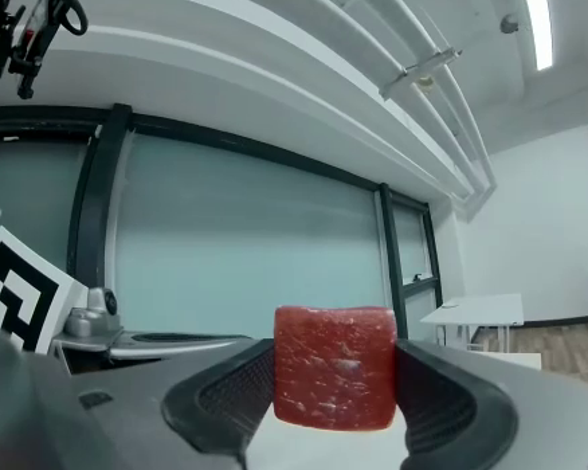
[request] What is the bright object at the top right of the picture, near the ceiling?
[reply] It is a long, lit ceiling light.
[request] Who's farther from the camera here, the meat near (x=334, y=367) or the spot at (x=385, y=301)?
[reply] spot at (x=385, y=301)
[request] How far into the scene is the spot at (x=330, y=420), counting from the camera (centimetres)?
[reply] 8.7
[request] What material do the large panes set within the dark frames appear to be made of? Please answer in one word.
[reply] Glass
[request] Compare the depth of the spot at (x=309, y=65) and the spot at (x=483, y=242). Which is farther?
[reply] spot at (x=483, y=242)
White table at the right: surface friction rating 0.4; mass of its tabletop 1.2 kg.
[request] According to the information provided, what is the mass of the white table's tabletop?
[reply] 1.2 kg
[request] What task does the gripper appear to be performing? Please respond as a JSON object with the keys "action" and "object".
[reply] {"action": "holding", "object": "red block-like item"}
